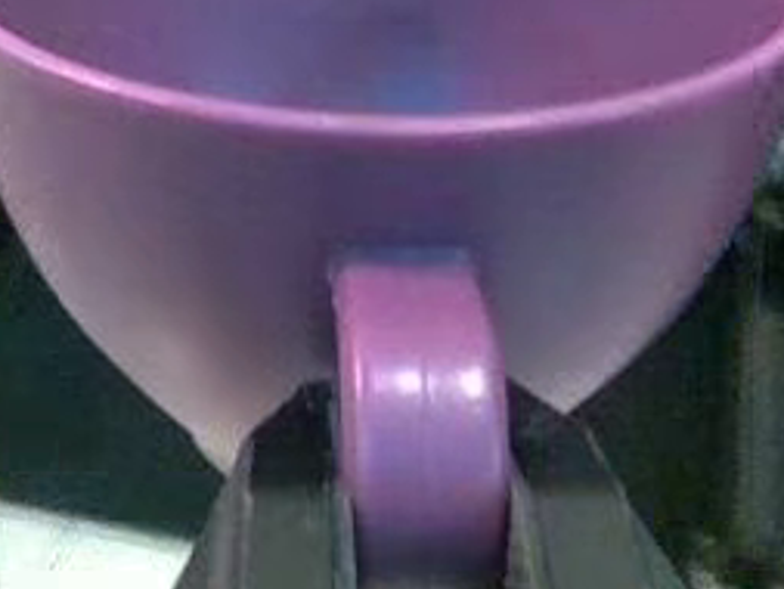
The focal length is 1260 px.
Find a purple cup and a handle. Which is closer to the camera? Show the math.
Purple cup: pixel (370, 69), depth ≈ 19.1 cm
Handle: pixel (426, 460), depth ≈ 8.7 cm
Compare the depths: 8.7 < 19.1
Closer to the camera: handle
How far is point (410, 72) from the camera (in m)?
0.190
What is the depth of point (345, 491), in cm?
8.7
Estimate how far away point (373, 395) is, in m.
0.089
